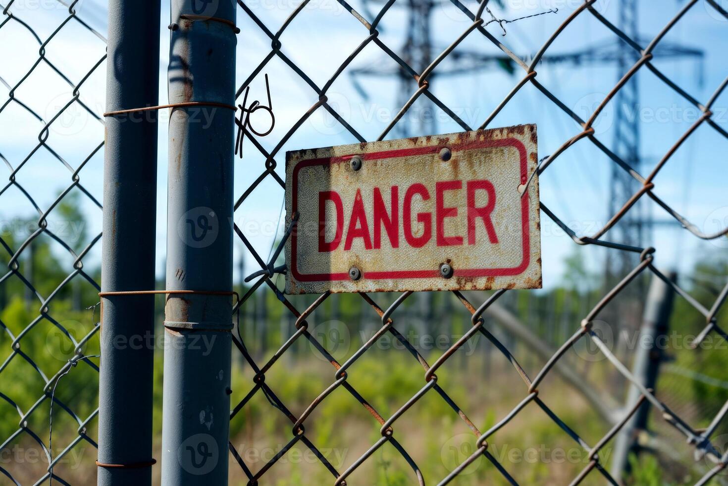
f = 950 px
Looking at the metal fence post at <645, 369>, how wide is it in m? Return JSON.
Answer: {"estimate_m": 0.06}
